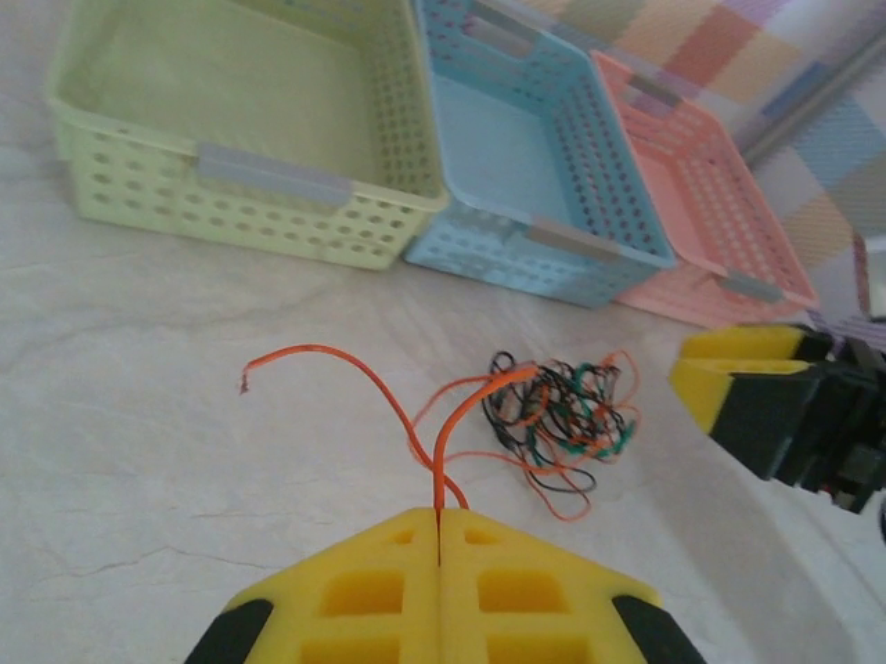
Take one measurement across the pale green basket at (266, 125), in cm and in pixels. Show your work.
True span ≈ 21.2 cm
Edge pixels: (57, 134), (435, 134)
Apparent span = 435 - 57 = 378 px
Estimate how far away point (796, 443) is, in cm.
25.9
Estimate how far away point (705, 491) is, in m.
0.428
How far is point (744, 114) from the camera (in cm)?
78.4
